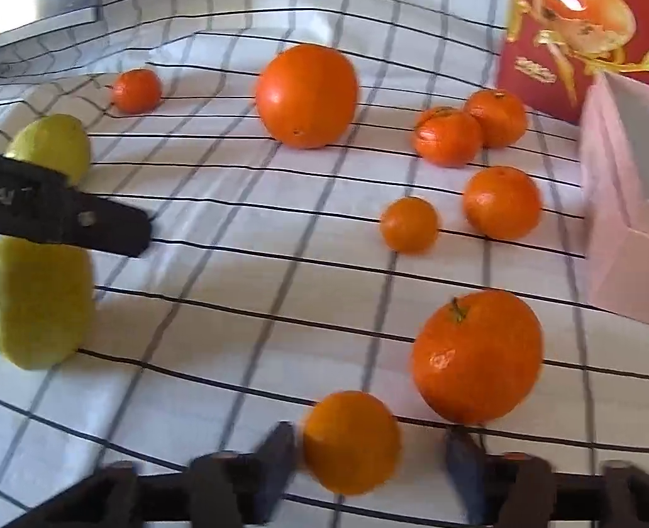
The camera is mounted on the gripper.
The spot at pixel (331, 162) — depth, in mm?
approx. 306 millimetres
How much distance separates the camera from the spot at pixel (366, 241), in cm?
approx. 24.6 centimetres
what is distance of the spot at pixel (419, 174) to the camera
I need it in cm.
approx. 29.3 centimetres
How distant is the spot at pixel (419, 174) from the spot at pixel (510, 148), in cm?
approx. 8.6 centimetres
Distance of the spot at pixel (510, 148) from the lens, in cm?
approx. 32.2 centimetres
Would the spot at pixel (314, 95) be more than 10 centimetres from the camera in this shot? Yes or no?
yes
